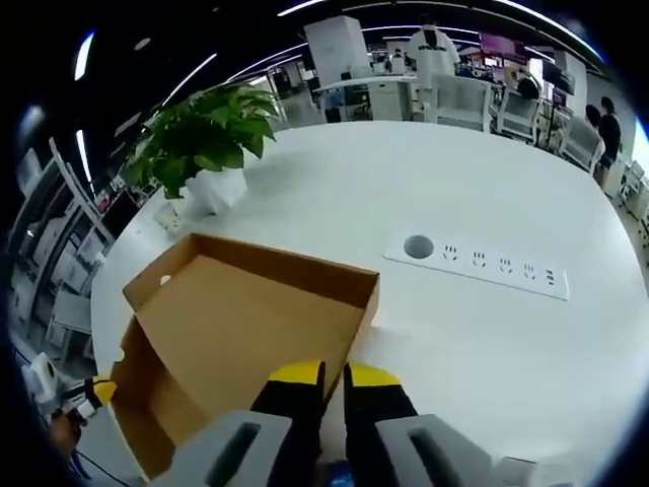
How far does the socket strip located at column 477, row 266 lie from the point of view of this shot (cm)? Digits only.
23.4

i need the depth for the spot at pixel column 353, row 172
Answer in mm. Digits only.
433

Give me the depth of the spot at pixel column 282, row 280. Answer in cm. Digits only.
21.5

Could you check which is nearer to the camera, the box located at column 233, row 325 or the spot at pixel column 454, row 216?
box located at column 233, row 325

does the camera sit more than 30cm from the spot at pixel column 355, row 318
No

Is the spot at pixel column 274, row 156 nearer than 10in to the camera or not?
No

